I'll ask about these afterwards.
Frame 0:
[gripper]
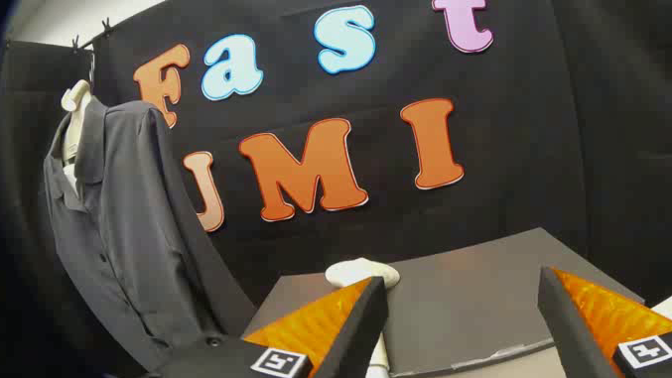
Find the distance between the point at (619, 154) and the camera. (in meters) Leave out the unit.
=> 0.779
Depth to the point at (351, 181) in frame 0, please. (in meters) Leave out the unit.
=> 1.070
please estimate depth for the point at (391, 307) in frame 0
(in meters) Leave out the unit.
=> 0.447
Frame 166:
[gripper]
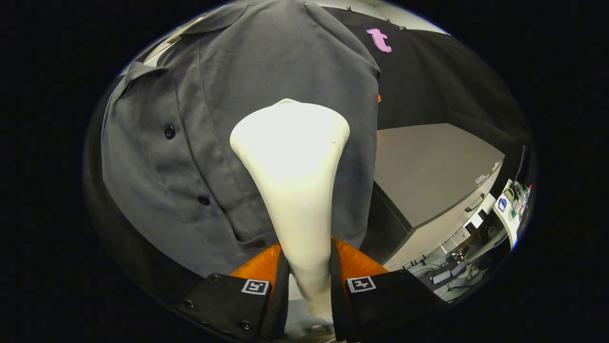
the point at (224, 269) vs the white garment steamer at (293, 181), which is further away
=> point at (224, 269)
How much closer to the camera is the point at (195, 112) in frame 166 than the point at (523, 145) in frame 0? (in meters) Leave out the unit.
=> 0.879
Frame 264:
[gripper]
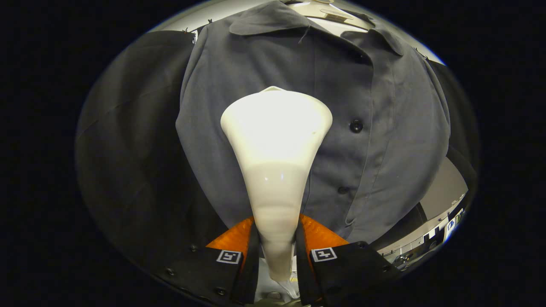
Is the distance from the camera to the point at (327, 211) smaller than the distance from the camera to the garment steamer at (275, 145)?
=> nope
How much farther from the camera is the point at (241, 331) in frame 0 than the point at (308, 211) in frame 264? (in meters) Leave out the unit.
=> 0.278
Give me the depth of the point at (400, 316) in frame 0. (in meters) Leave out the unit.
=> 0.417
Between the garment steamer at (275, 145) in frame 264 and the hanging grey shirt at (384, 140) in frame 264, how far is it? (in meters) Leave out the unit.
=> 0.158
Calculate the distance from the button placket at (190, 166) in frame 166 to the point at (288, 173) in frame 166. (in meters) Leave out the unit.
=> 0.122
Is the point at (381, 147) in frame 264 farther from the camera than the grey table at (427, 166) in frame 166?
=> nope
